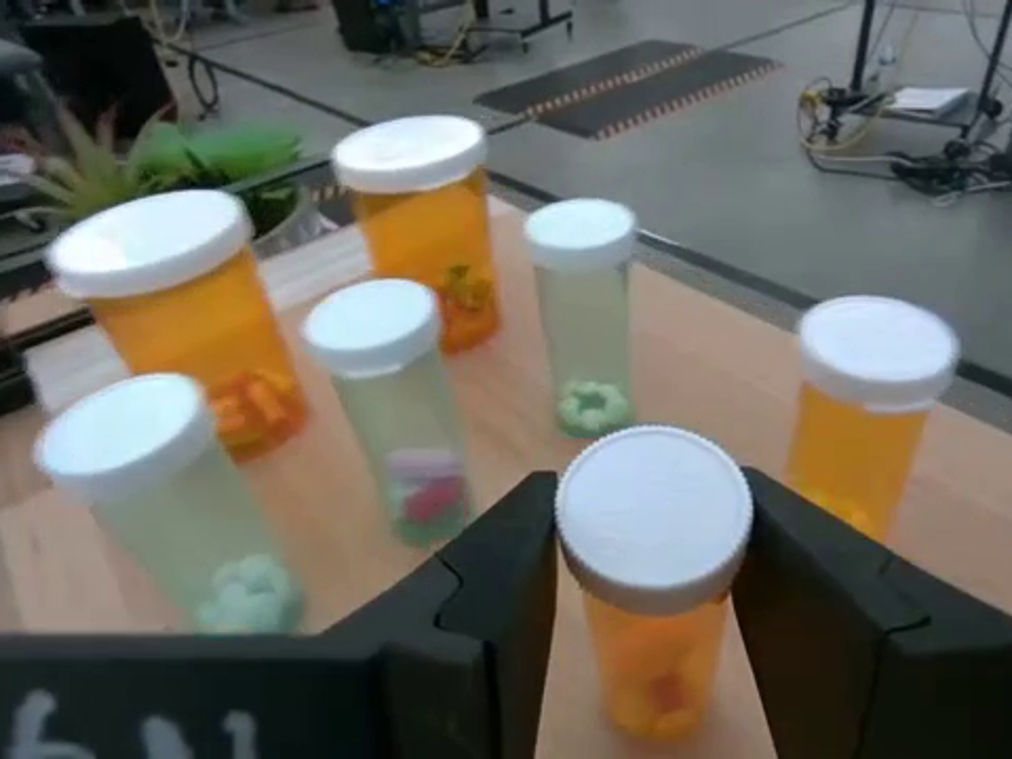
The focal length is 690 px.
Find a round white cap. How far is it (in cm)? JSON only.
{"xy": [876, 344], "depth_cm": 12.1}
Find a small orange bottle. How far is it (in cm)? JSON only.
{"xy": [652, 496], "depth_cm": 9.3}
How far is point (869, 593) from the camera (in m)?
0.066
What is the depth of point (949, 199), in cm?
241.1
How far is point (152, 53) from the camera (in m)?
3.456
